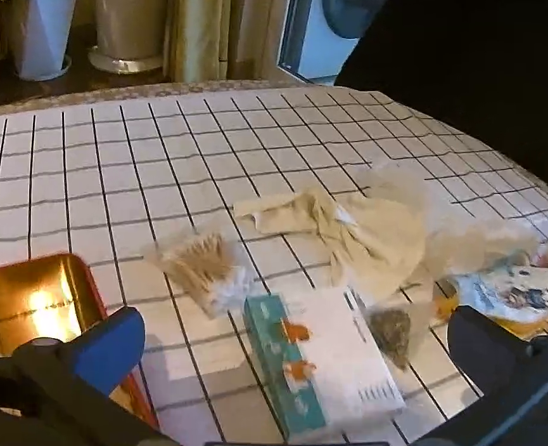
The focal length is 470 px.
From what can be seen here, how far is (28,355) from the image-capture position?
0.301 ft

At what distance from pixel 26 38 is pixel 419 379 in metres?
1.65

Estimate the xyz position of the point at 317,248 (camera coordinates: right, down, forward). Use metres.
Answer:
(0.040, 0.023, 0.431)

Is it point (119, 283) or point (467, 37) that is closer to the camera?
point (119, 283)

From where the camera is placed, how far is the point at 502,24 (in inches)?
25.85

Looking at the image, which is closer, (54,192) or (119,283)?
(119,283)

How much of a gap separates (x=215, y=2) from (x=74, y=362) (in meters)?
1.62

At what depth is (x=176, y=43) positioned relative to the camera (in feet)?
5.14

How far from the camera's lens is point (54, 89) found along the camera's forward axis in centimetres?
154.9

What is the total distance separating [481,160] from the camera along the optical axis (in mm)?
610

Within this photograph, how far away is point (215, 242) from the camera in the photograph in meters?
0.39

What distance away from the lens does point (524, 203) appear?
54.3cm

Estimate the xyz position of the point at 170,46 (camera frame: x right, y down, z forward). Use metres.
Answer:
(-0.383, -0.634, 1.613)

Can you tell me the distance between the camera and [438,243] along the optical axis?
0.41m

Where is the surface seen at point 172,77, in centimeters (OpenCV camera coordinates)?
(-37.8, -52.9, 165.4)

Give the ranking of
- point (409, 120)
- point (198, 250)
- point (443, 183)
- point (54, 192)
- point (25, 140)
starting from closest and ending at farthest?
point (198, 250), point (54, 192), point (25, 140), point (443, 183), point (409, 120)

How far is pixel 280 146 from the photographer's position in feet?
1.82

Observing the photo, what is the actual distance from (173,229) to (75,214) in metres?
0.10

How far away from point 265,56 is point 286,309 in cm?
150.6

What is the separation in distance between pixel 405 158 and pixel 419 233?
0.19m

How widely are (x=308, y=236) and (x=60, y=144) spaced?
29.8 centimetres

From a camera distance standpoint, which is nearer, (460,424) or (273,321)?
(460,424)

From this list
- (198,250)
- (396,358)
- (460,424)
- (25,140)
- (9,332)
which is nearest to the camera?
(460,424)
